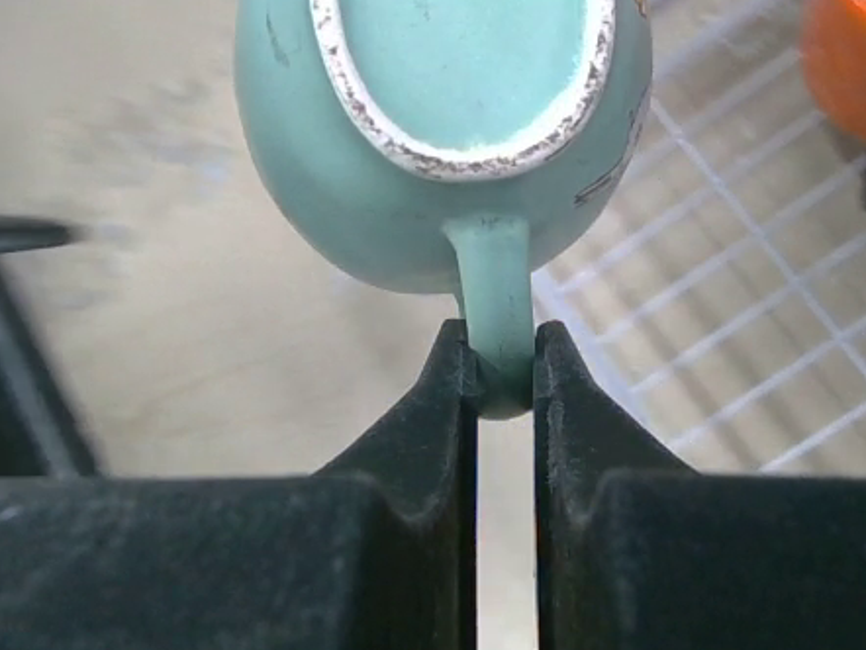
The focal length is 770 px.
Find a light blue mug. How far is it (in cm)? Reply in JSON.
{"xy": [443, 30], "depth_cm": 10.7}
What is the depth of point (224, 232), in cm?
43.8
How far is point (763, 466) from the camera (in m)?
0.34
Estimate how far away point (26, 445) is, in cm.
45.0
